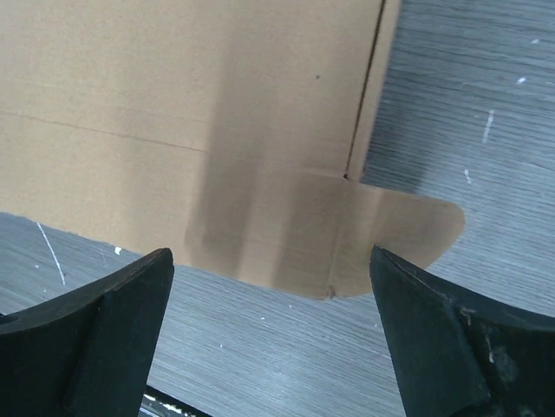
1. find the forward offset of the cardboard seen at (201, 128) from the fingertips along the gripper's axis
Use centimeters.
Roughly 3.8 cm ahead of the tips.
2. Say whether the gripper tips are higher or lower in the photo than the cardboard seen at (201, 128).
The gripper tips are lower in the photo.
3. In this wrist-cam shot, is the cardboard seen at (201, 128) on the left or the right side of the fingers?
Left!
